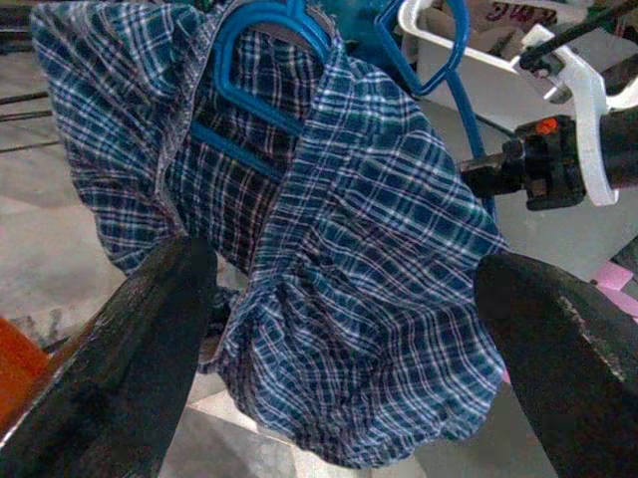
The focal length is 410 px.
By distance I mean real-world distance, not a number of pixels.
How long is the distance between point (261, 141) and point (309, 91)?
0.05 m

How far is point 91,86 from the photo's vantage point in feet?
0.83

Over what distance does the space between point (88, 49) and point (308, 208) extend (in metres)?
0.16

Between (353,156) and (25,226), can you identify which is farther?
(25,226)

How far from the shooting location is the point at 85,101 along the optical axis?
0.26m

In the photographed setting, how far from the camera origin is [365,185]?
0.733 feet

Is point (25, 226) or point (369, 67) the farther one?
point (25, 226)

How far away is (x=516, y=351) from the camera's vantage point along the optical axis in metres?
0.08

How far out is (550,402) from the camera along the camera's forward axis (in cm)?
7.3

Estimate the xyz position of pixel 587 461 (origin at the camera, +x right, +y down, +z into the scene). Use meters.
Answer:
(0.043, 0.036, 0.066)

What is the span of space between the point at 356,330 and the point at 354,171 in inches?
4.38

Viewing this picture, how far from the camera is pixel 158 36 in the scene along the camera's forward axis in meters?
0.22

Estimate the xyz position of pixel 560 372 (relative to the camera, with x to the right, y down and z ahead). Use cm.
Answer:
(4.1, 2.4, 7.0)

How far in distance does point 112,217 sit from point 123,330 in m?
0.30

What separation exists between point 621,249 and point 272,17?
21.74 inches

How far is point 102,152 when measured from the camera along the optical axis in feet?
0.88

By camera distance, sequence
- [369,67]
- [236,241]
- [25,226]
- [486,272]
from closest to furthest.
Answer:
1. [486,272]
2. [369,67]
3. [236,241]
4. [25,226]

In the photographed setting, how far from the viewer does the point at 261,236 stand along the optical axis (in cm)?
24.1

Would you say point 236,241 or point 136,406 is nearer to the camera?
point 136,406

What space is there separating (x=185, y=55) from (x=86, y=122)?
89 mm

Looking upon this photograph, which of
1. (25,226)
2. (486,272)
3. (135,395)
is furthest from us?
(25,226)

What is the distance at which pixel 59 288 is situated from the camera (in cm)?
88.8

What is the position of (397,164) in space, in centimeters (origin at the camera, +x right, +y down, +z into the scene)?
(4.0, -3.9, 21.7)
